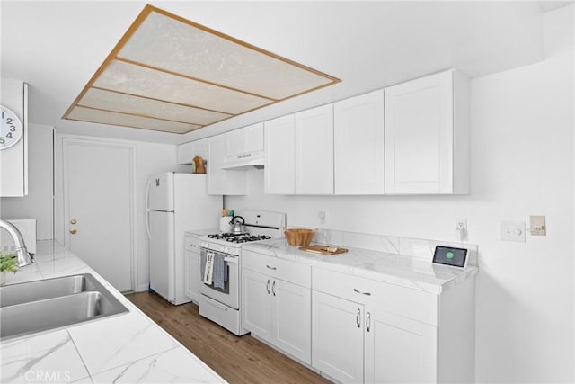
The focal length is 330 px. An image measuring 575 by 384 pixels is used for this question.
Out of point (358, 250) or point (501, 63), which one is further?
point (358, 250)

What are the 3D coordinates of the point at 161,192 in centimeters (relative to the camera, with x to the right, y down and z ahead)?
(-162, 0, 429)

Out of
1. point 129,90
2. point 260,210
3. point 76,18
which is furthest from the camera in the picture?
point 260,210

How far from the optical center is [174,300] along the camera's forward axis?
4152mm

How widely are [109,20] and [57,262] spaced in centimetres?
177

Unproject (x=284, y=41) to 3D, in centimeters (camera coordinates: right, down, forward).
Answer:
(-2, -76, 169)

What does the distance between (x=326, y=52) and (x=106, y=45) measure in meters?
1.15

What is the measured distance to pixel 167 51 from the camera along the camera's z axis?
180 centimetres

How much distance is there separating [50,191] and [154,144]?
1438 millimetres

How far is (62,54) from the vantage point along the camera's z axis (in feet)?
5.99

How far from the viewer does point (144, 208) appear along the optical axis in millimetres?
4711

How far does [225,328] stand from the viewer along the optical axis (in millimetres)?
3434

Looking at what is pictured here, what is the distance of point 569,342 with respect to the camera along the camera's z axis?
1.92 metres

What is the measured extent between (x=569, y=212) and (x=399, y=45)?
1364 mm

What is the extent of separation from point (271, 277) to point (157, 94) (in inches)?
69.0

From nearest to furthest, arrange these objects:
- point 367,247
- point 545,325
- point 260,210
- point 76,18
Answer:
point 76,18
point 545,325
point 367,247
point 260,210

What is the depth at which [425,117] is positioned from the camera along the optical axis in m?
2.21

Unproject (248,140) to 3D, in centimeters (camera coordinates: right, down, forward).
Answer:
(-43, -56, 367)

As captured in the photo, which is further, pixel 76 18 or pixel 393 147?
pixel 393 147

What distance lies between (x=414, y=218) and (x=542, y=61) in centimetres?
127

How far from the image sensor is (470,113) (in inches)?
90.3

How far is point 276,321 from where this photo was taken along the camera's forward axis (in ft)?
9.46

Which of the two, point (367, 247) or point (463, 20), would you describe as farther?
point (367, 247)
